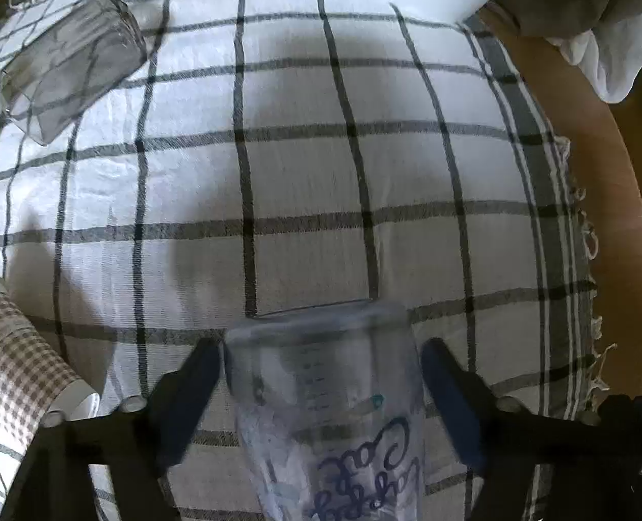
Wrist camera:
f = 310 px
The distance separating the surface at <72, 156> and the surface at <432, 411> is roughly 0.258 meters.
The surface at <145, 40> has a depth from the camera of 0.157 meters.
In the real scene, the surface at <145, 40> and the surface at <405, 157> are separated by 0.201 meters, point to point.
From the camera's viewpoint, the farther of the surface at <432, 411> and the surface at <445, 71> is the surface at <445, 71>.
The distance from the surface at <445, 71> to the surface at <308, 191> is 0.139 meters.
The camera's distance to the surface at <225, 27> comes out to 0.165 meters.
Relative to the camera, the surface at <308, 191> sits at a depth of 0.154 meters.
